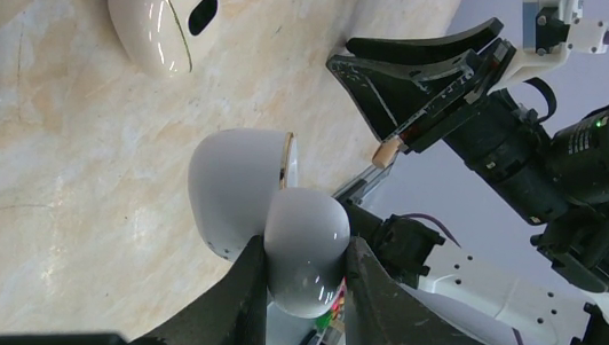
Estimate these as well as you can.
Camera distance of the point at (406,147)?
A. 392 mm
B. 257 mm
C. 597 mm
A. 392 mm
Let me know the depth of the point at (126,245).
A. 126 mm
B. 590 mm
C. 272 mm
C. 272 mm
Which one is more in the foreground, the point at (342,49) or the point at (226,244)?
A. the point at (226,244)
B. the point at (342,49)
A. the point at (226,244)
What distance separates the point at (520,148) from the camera?
A. 181 mm
B. 361 mm
B. 361 mm
dist the point at (226,244) to the point at (342,49)?
A. 620 mm
B. 313 mm
B. 313 mm
How far do you reckon the point at (520,148) is from the point at (126,245)?
A. 454 mm
B. 278 mm
B. 278 mm
